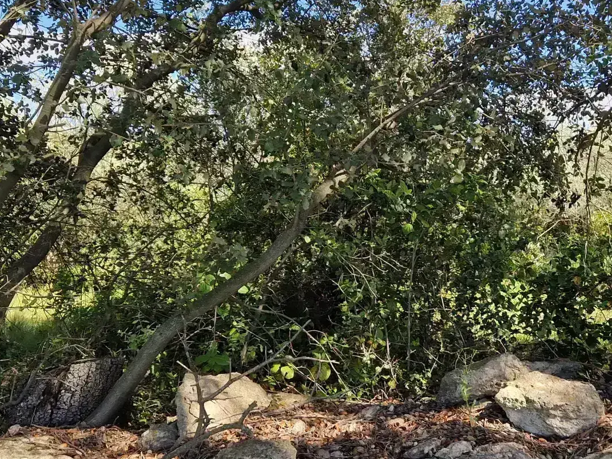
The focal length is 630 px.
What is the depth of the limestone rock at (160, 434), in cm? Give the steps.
Edges: (138, 441), (178, 433)
Physical span ≈ 20.4 cm
Span in the image = √((178 - 138)² + (441 - 433)²) = 41 px
Depth = focal length × physical span / span in the image = 630 × 20.4 / 41 = 313.5 cm
